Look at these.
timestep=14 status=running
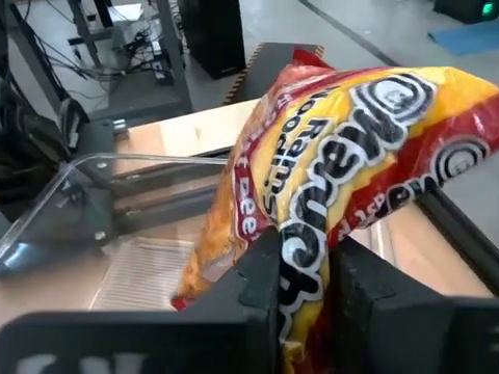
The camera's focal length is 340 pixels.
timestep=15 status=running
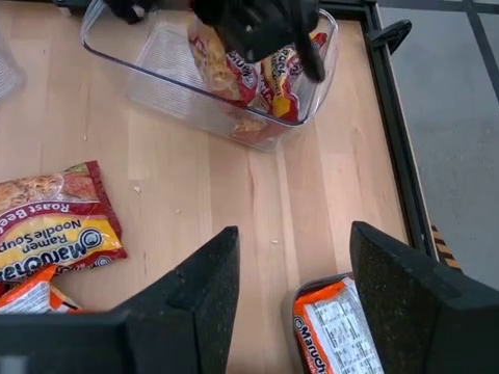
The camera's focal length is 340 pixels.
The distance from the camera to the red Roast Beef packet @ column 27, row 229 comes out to 31 cm.
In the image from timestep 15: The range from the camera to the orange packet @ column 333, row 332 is 30 cm.
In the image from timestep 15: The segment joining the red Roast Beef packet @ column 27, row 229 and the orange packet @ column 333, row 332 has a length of 29 cm.
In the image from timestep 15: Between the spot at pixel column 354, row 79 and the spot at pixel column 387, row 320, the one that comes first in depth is the spot at pixel column 387, row 320.
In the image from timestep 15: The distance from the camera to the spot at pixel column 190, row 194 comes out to 39 cm.
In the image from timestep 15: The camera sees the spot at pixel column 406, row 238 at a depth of 41 cm.
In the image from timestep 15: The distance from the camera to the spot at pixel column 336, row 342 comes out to 29 cm.
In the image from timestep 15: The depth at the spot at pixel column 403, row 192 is 42 cm.
